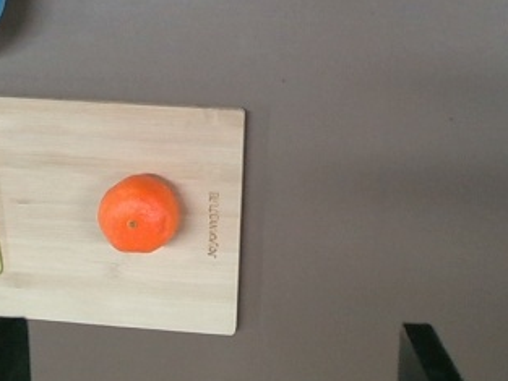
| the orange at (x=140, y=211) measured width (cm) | 7 |
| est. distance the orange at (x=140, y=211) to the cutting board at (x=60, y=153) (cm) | 12 |
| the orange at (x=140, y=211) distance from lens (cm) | 57 |
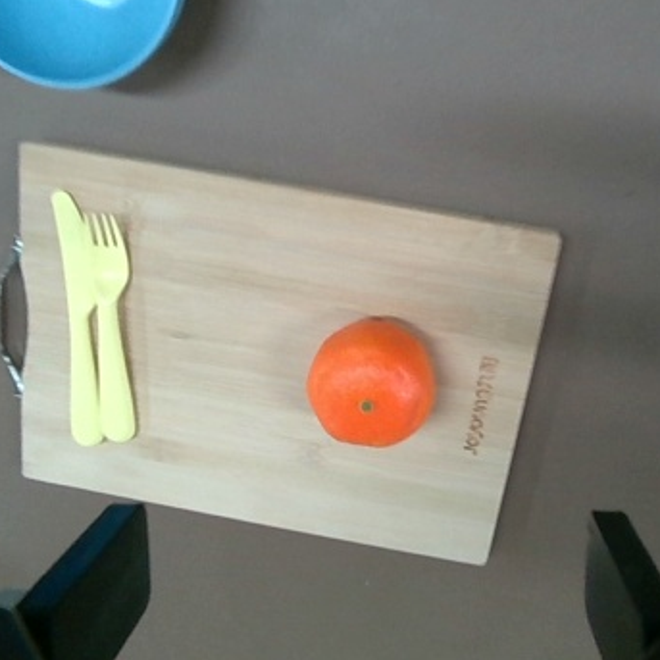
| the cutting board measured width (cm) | 32 |
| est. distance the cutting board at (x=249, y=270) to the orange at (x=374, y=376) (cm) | 11 |
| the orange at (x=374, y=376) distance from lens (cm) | 41 |
